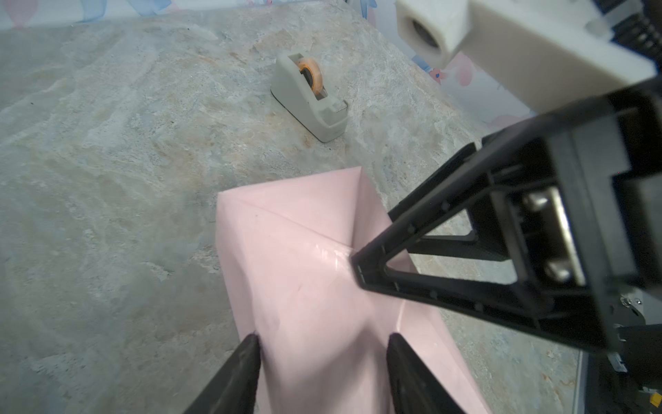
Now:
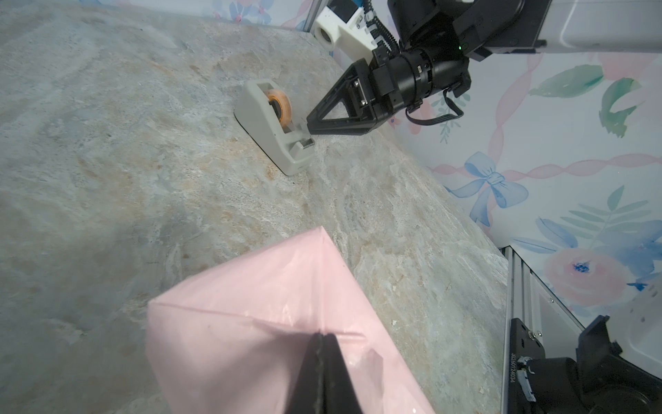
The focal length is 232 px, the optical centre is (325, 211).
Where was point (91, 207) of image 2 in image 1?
[165, 179]
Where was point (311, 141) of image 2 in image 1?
[345, 104]
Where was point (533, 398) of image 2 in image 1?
[623, 369]
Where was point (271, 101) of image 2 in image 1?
[302, 70]
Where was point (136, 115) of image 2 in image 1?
[190, 102]
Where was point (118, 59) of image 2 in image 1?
[173, 58]
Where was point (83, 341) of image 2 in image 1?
[169, 279]
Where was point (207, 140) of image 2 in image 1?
[249, 117]
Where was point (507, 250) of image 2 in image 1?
hidden
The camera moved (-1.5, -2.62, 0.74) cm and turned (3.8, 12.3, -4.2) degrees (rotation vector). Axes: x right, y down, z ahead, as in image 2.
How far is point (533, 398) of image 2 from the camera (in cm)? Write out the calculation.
In image 1: (623, 369)
Lens distortion: small, but non-square pixels can throw off triangulation
Depth by eye ~ 32.8 cm
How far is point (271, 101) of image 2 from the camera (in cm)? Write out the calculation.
In image 1: (302, 70)
Lens distortion: small, but non-square pixels can throw off triangulation
Depth by eye ~ 29.8 cm
